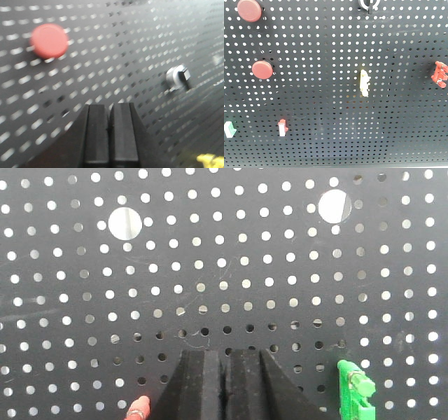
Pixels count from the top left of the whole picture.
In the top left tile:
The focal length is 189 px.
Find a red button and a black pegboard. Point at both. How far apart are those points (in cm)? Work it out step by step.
Red button: at (49, 41), depth ≈ 19.8 cm
Black pegboard: at (117, 42), depth ≈ 27.8 cm
Difference in the image plane ≈ 7.5 cm
Depth difference = 27.8 − 19.8 = 8.0 cm
Total distance = √(difference in the image plane² + depth difference²) = √(7.5² + 8.0²) = 11.0 cm
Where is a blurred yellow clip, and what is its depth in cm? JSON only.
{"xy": [212, 161], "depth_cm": 30.0}
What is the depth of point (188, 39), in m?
0.390
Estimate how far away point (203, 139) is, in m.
0.355
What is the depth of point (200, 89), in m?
0.380
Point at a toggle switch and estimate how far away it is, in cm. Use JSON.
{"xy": [179, 78], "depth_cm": 31.1}
